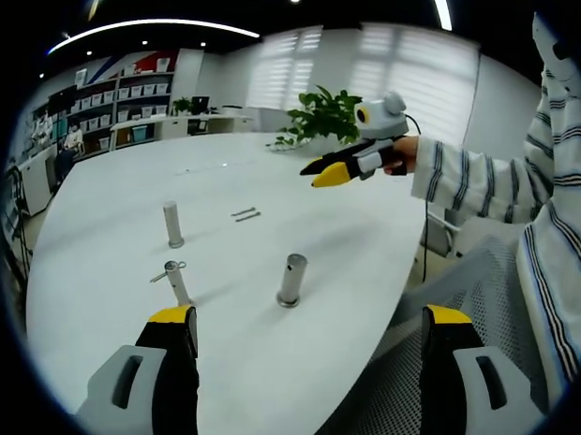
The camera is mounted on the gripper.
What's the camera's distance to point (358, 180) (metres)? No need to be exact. 0.72m
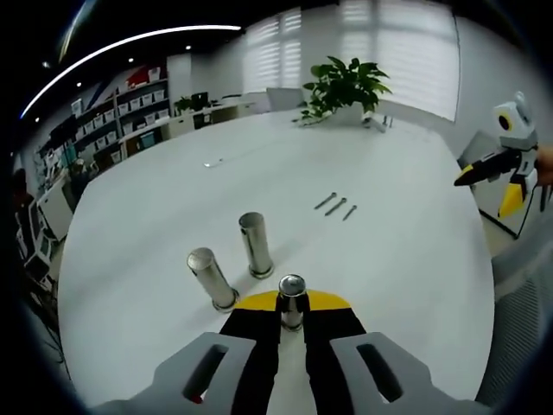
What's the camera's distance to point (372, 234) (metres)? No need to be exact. 0.21m
